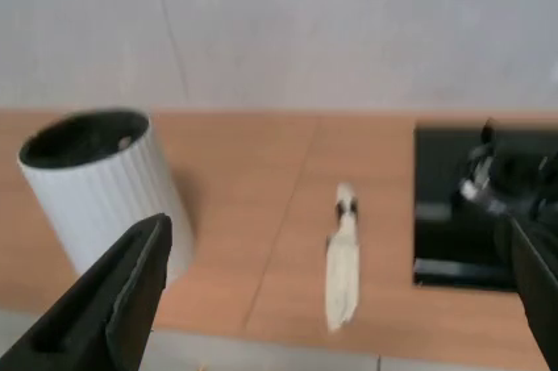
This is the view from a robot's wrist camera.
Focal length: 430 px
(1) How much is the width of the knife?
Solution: About 4.3 cm.
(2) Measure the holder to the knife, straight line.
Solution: About 28.9 cm.
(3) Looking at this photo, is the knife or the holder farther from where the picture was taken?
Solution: The knife.
